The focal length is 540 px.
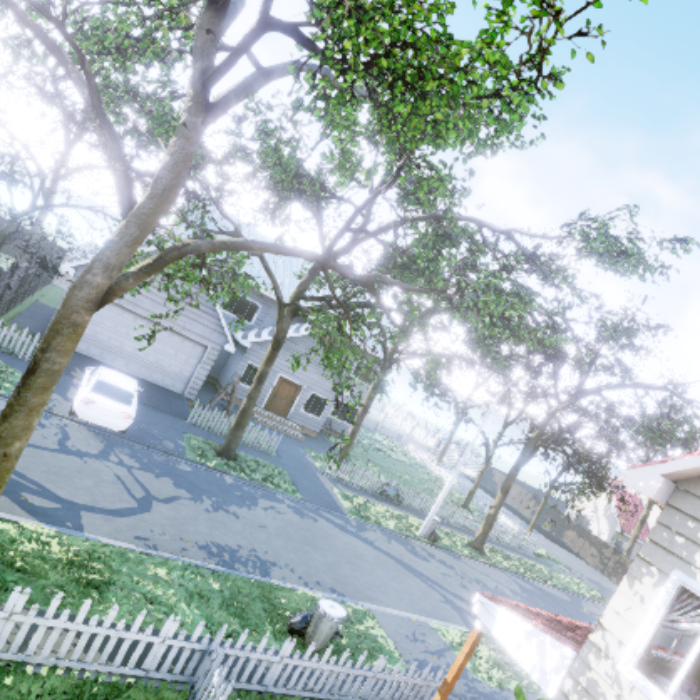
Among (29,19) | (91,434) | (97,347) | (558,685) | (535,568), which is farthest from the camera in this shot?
(535,568)

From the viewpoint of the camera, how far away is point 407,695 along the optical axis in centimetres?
1070

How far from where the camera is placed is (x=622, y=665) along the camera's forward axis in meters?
5.59

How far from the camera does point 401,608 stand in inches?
600

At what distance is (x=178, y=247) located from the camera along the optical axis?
9738 millimetres

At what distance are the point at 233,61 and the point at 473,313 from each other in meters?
6.67

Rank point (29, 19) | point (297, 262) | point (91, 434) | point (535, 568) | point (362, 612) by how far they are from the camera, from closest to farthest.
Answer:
point (29, 19)
point (362, 612)
point (91, 434)
point (535, 568)
point (297, 262)

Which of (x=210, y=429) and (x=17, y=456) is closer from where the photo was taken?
(x=17, y=456)

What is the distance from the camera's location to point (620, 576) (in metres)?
37.5

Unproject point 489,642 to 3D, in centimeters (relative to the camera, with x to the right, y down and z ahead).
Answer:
(449, 941, 1574)

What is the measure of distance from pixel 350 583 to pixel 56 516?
25.7 feet

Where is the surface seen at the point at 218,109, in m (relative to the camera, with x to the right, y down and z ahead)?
(-2.05, -3.83, 9.71)

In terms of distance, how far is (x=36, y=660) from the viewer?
747 centimetres

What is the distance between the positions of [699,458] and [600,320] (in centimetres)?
2033

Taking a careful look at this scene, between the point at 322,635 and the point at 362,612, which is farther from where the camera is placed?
the point at 362,612

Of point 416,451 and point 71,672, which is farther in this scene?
point 416,451

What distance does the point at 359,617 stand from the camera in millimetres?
13460

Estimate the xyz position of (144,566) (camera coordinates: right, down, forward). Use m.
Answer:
(-4.24, 4.62, 11.40)

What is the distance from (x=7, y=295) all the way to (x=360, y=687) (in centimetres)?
2184

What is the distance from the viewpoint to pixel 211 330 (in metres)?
24.7

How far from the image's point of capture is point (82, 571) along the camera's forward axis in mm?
10241

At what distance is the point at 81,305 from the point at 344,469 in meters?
18.5

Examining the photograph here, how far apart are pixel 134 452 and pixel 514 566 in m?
19.8
